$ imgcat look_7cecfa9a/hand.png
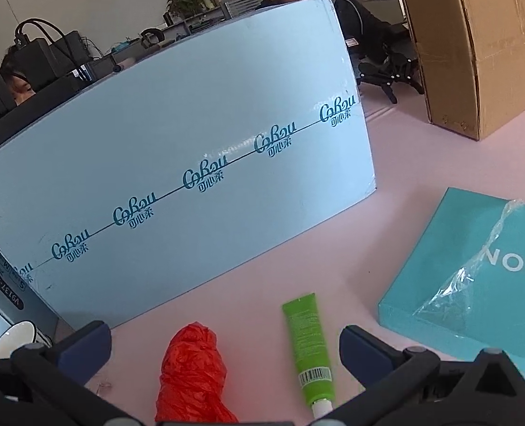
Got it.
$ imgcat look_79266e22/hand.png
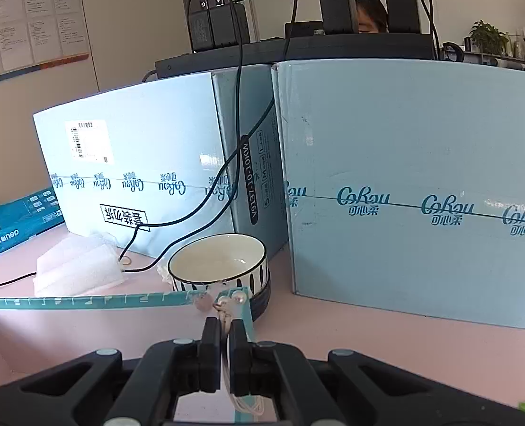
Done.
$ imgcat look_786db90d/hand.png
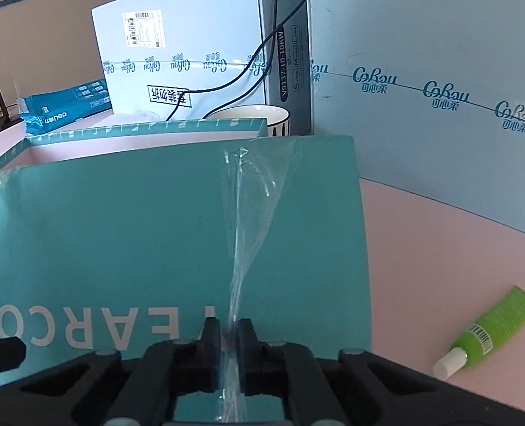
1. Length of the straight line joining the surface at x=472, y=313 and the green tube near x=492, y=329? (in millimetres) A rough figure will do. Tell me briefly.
roughly 35 millimeters
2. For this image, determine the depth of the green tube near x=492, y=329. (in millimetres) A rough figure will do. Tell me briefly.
237 millimeters or so.
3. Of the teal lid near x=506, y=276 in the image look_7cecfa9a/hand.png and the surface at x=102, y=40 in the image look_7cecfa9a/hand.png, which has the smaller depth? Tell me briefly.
The teal lid near x=506, y=276 in the image look_7cecfa9a/hand.png is closer.
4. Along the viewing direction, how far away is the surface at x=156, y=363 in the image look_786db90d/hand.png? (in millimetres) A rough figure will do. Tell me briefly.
It's 77 millimeters away.
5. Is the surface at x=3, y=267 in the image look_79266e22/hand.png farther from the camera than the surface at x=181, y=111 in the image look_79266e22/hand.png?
yes
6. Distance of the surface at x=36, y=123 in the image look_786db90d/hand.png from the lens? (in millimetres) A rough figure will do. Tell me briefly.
Roughly 722 millimeters from the viewpoint.
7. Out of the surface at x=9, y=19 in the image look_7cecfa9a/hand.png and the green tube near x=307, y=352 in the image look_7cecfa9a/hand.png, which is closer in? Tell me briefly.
Pretty sure it's the green tube near x=307, y=352 in the image look_7cecfa9a/hand.png.
